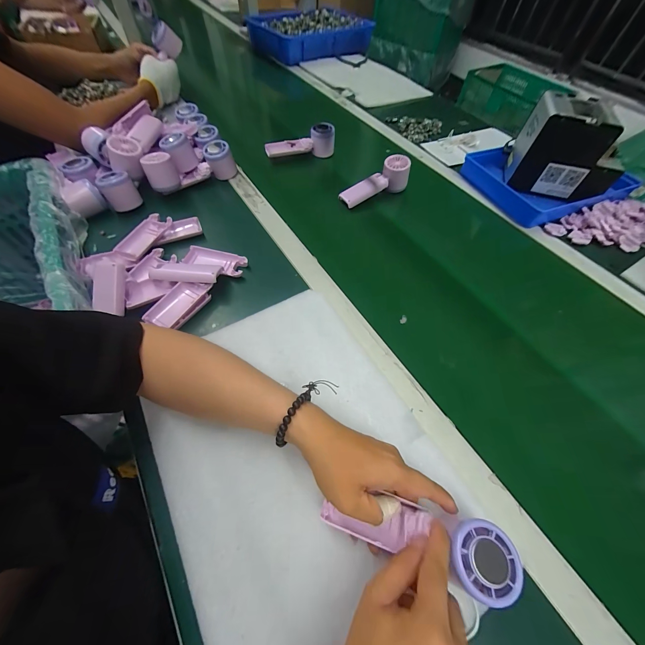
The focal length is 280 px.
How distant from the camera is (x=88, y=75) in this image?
81.6 centimetres

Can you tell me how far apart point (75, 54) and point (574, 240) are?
1.367 metres

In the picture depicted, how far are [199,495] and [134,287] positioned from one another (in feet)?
1.014

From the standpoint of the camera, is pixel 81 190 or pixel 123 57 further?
pixel 123 57

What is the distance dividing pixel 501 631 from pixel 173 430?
37.3cm

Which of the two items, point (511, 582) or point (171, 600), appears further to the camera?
point (171, 600)

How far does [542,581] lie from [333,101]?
1157mm

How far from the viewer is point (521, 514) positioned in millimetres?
299

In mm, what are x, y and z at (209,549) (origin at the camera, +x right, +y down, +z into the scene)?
(-109, 220, 266)

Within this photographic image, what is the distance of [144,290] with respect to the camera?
0.424 metres

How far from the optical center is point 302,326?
0.396m

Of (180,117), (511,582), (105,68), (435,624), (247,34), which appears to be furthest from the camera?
(247,34)

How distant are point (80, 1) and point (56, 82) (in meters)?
0.887

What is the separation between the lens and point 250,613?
0.807 ft

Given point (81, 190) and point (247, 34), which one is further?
point (247, 34)

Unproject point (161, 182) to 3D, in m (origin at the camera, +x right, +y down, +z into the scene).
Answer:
(-0.316, -0.274, 0.540)

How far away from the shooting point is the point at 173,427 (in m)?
0.319

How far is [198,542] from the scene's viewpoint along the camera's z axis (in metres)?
0.268

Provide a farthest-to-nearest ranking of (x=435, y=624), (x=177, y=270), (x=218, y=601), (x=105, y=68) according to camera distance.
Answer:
(x=105, y=68) > (x=177, y=270) > (x=218, y=601) > (x=435, y=624)

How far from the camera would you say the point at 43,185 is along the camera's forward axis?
472mm

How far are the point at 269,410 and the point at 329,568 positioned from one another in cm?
16.0

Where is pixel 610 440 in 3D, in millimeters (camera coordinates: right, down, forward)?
(501, 205, 479)

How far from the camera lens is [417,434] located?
329mm
